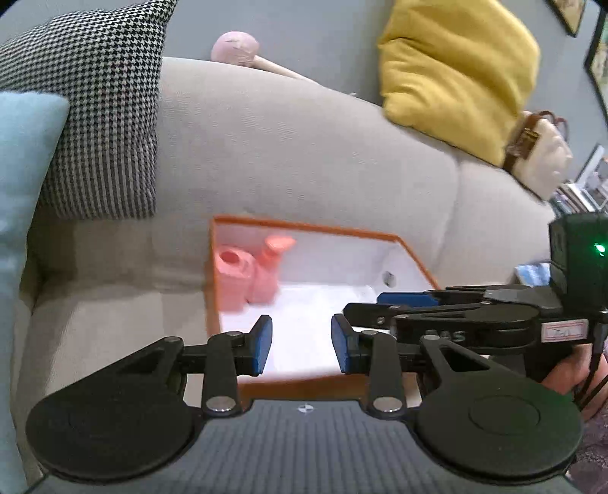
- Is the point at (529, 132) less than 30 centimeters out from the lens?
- nope
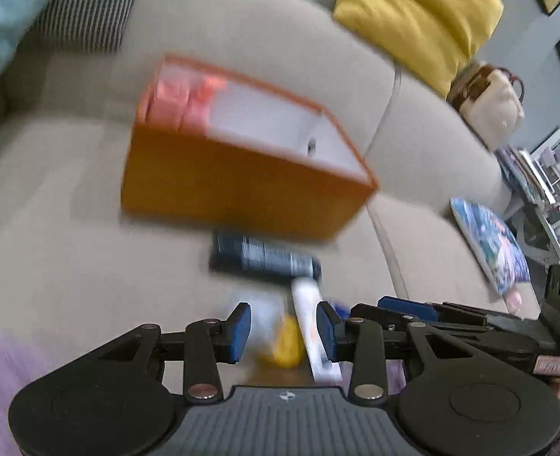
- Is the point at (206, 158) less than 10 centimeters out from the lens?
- nope
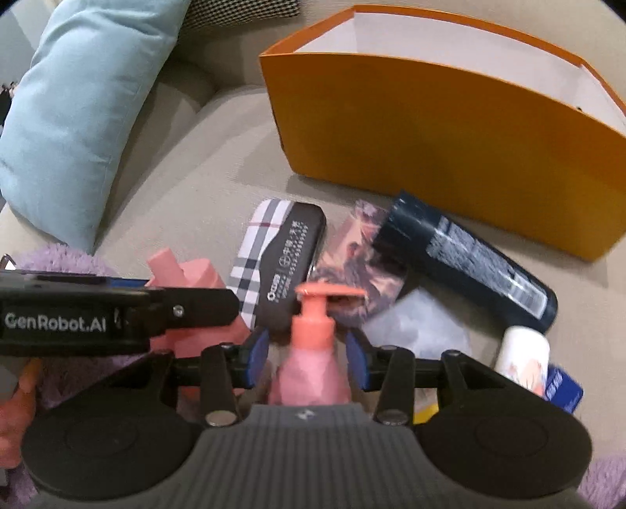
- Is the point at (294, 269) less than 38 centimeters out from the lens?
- yep
